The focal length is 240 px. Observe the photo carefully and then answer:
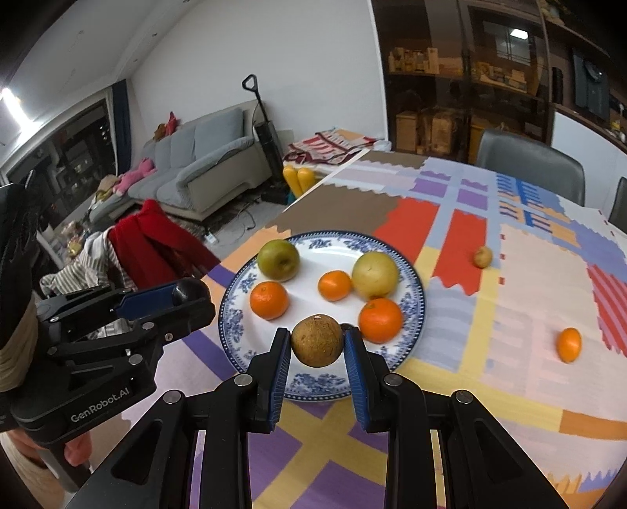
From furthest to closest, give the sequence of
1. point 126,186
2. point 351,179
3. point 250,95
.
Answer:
1. point 126,186
2. point 250,95
3. point 351,179

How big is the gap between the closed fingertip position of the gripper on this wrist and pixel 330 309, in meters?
0.12

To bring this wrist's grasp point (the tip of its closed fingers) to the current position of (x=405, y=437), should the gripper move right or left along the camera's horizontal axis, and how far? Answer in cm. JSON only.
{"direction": "right", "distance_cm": 2.2}

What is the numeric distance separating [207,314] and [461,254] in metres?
0.29

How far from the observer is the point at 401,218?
13.68 inches

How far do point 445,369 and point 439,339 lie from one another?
0.03 m

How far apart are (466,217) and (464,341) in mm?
224

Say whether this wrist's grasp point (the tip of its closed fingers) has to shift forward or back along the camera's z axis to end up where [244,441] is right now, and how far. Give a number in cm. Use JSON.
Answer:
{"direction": "back", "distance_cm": 7.5}

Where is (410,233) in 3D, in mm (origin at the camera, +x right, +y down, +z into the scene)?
(130, -50, 318)

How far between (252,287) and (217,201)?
1736 millimetres

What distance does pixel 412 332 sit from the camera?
200mm

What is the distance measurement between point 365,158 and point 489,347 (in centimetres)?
51.9

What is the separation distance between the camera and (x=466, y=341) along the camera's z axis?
192mm

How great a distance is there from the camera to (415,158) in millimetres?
527

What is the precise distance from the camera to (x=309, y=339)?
111 millimetres

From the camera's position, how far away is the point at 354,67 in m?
1.12

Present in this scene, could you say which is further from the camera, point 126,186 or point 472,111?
point 126,186

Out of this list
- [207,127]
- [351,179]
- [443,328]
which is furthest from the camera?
[207,127]

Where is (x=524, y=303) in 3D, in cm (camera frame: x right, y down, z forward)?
(23.9, 3.9, 20.2)

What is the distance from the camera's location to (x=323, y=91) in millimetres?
1347

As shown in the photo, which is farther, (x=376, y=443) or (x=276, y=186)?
(x=276, y=186)

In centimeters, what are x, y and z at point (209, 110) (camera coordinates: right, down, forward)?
(-115.6, -170.4, 198.2)

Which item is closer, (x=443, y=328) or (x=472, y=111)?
(x=443, y=328)

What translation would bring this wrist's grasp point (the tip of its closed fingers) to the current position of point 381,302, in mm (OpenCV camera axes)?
(54, -9, 72)

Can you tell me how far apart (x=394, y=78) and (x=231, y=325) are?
4.234 ft

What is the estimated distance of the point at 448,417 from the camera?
0.06m

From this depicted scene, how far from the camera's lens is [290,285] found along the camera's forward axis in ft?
0.91
